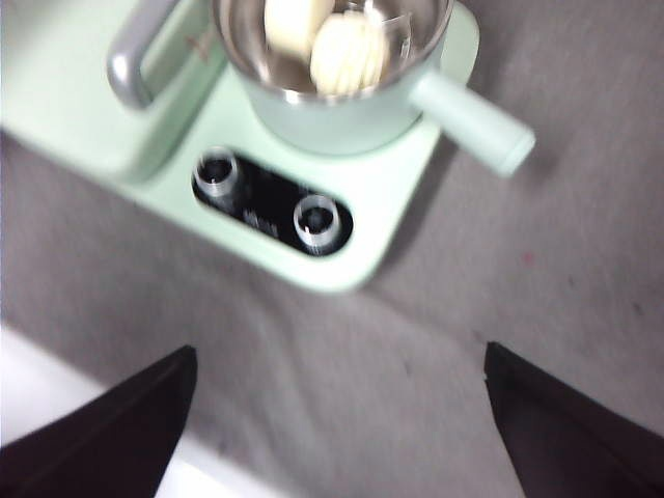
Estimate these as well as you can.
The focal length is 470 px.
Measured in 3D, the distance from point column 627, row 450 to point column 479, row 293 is 32.0 cm.
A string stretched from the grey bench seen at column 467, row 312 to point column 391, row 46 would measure 21.2 cm.
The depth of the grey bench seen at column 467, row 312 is 38.2 cm.
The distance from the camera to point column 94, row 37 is 36.3 cm.
